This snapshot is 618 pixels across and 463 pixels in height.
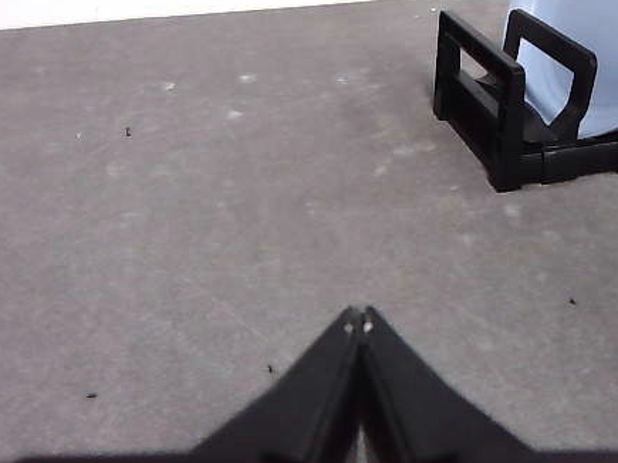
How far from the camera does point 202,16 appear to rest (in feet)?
2.294

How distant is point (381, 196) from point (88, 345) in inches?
7.11

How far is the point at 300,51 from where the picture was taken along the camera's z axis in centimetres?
59.7

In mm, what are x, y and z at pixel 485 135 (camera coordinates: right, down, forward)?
(112, -61, 401)

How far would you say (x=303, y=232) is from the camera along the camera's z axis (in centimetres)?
36.2

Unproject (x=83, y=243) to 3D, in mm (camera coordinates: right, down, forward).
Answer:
(-122, 6, 362)

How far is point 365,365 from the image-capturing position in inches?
4.22

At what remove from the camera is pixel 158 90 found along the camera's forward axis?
21.00 inches

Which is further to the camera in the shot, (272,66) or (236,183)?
(272,66)

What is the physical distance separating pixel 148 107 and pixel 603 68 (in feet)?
1.088

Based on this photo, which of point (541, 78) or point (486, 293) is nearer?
point (486, 293)

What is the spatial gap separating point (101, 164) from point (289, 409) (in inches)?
14.72

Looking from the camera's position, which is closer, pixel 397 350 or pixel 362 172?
pixel 397 350

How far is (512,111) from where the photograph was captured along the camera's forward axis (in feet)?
1.181

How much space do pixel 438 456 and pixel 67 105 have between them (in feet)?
1.641

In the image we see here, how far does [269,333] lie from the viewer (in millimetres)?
299

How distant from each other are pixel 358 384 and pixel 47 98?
1.584ft

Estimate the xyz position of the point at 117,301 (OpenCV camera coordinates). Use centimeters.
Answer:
(-9.2, 3.4, 32.2)

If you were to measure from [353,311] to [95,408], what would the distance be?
0.574ft

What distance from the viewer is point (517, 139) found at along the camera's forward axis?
1.218 ft

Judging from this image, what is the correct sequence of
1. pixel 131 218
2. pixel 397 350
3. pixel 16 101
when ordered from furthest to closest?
pixel 16 101, pixel 131 218, pixel 397 350

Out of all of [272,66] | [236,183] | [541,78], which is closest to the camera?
[236,183]

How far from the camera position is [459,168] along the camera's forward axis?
0.412 meters
